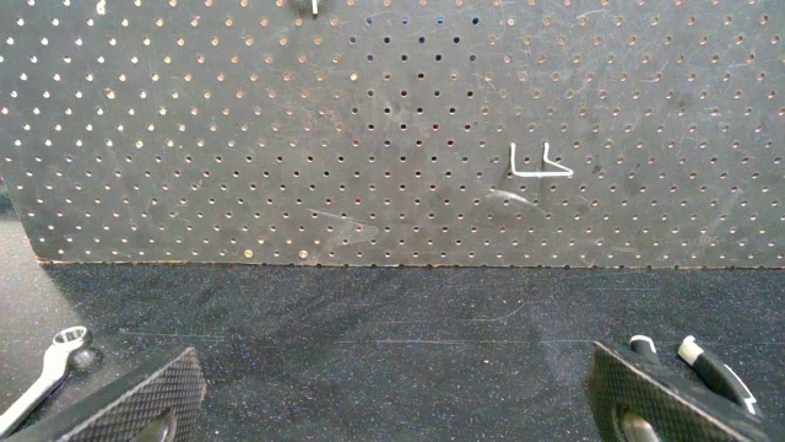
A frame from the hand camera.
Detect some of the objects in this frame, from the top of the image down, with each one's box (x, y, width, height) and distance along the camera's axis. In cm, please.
1. black metal pegboard: [0, 0, 785, 266]; 31.9 cm
2. silver wrench: [0, 325, 92, 113]; 29.1 cm
3. black and white marker: [678, 335, 82, 80]; 25.5 cm

